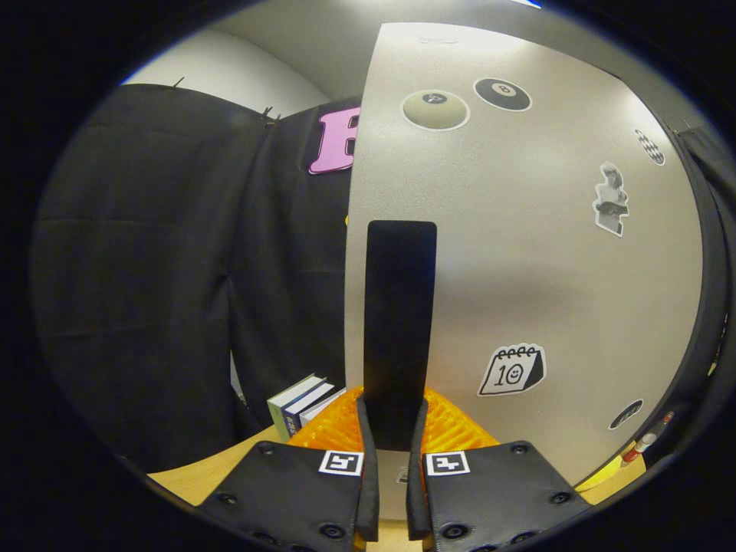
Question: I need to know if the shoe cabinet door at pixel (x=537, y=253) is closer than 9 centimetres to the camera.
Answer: no

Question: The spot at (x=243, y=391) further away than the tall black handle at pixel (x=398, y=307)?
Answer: yes

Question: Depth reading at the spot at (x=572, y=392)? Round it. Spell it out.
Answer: twelve centimetres

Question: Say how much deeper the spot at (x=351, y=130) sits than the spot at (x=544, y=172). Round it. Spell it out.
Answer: sixty-nine centimetres

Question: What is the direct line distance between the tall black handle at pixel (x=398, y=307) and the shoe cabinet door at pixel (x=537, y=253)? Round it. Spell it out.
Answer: nine centimetres

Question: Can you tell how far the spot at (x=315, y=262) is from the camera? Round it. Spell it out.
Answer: seventy-seven centimetres

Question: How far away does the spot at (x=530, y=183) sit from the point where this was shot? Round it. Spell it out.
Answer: twelve centimetres

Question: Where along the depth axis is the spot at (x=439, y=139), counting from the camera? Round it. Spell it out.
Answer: fourteen centimetres

